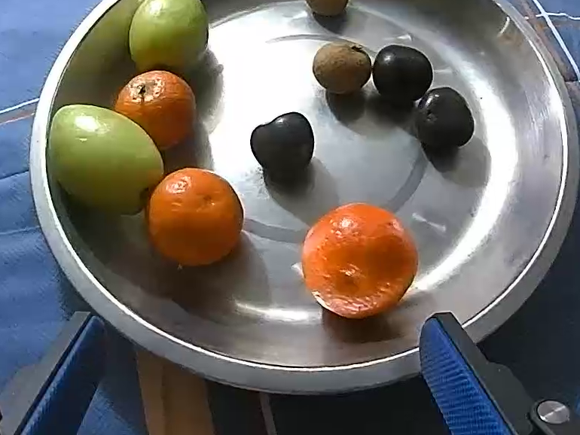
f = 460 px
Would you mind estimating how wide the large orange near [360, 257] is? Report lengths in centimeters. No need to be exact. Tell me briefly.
It measures about 4 cm.

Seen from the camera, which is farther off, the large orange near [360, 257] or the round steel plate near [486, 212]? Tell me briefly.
The round steel plate lies farther out.

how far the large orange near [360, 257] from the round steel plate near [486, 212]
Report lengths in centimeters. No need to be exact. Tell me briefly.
They're about 7 cm apart.

